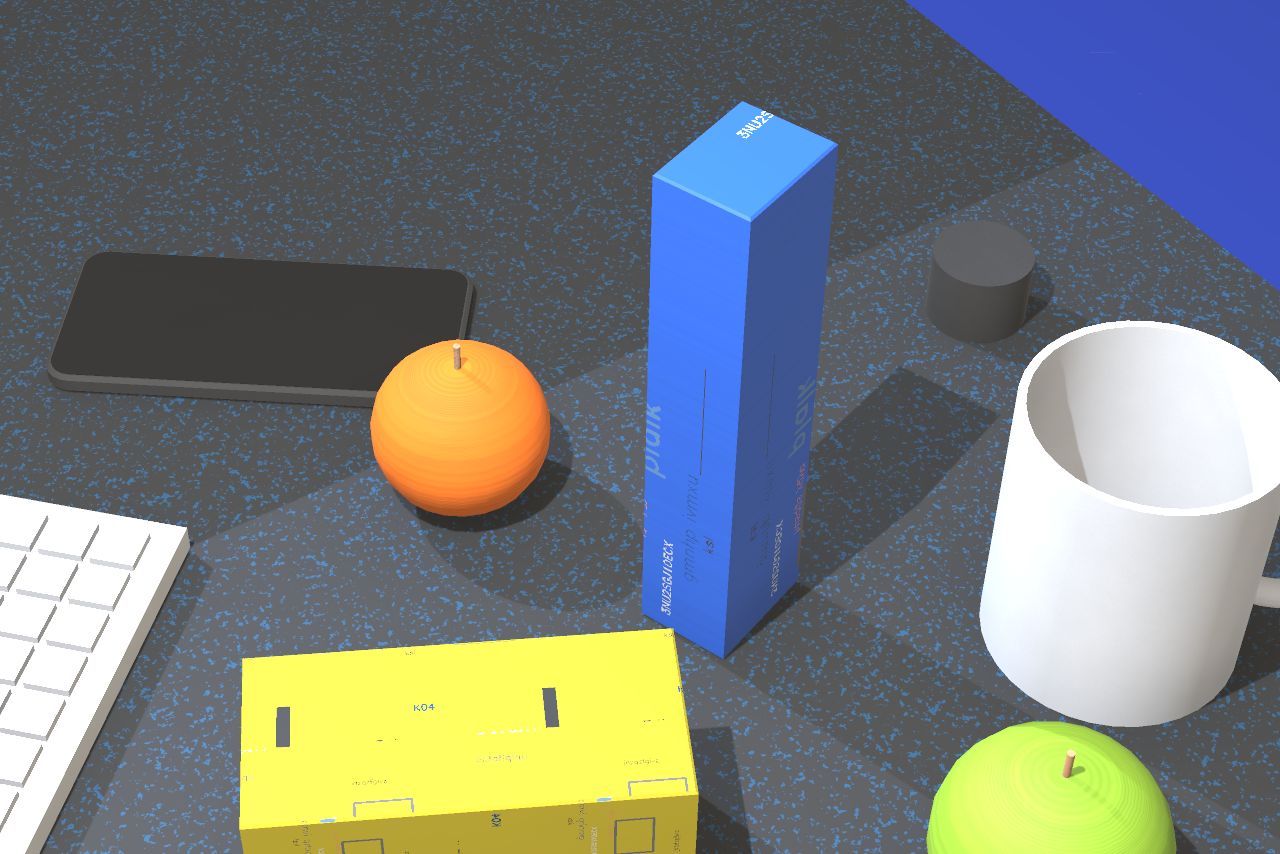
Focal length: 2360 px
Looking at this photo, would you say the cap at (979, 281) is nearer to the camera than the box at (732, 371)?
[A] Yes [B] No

B

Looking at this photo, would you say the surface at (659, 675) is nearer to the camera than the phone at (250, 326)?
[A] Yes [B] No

A

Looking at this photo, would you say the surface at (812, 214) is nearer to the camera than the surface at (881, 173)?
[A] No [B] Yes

B

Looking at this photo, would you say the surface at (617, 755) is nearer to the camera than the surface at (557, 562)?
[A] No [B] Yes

B

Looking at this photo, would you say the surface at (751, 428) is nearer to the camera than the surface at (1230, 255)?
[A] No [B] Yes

B

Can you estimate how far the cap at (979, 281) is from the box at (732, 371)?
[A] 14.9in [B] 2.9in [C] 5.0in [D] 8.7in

D

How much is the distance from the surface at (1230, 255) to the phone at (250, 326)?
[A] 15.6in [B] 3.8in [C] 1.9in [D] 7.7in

A

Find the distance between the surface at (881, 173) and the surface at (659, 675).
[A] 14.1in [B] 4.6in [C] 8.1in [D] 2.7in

A

